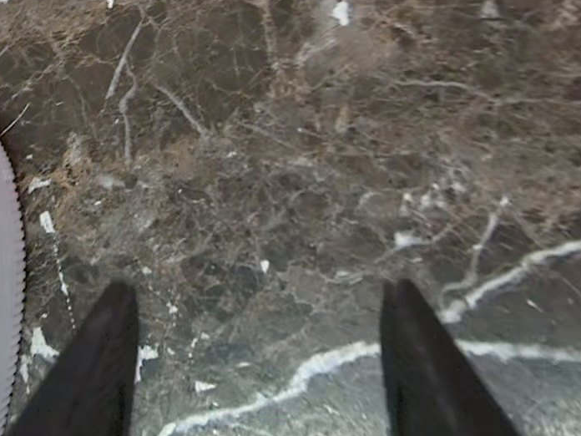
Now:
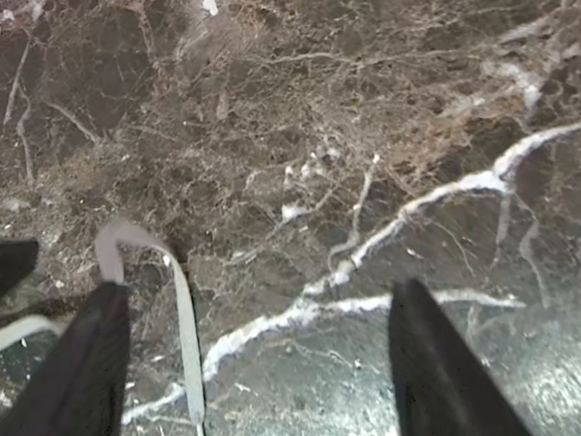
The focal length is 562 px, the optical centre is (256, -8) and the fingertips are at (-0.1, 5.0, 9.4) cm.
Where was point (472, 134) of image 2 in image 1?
out of view
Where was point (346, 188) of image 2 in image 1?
[468, 226]
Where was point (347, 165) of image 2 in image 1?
[472, 203]
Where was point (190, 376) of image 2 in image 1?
[277, 389]
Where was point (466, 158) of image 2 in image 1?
out of view
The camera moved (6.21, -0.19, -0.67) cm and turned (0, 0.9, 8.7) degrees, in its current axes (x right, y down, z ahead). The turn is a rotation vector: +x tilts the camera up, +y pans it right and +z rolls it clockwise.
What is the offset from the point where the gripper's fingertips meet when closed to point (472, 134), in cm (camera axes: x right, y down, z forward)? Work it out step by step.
Match in image 1: out of view, so can't triangulate
Depth by eye ≈ 24.4 cm
Right of the camera ≈ 9.4 cm
Down from the camera ≈ 5.8 cm
Offset = (right, down, depth) - fingertips = (9.4, 5.8, 24.4) - (-0.1, 5.0, 9.4) = (9.5, 0.8, 15.0) cm
Between the fingers? no
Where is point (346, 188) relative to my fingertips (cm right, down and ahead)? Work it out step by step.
Match in image 1: (468, 226)
Lens distortion: small
Corrected for the turn = (468, 226) rotated by (0, -0.9, -8.7) degrees = (491, 191)
Parallax in x = 491 - 346 = 145 px
Pixels from centre = 491 - 256 = 235 px
Depth = (focal length · move right - pixels from centre · move ahead) / parallax = (562 · 6.21 - 235 · (-0.67)) / 145 = (3490.02 - (-157.45)) / 145 = 3647.47 / 145 = 25.2 cm
Right of the camera ≈ 4.1 cm
Down from the camera ≈ 8.2 cm
Offset = (right, down, depth) - fingertips = (4.1, 8.2, 25.2) - (-0.1, 5.0, 9.4) = (4.2, 3.2, 15.8) cm
Between the fingers? no
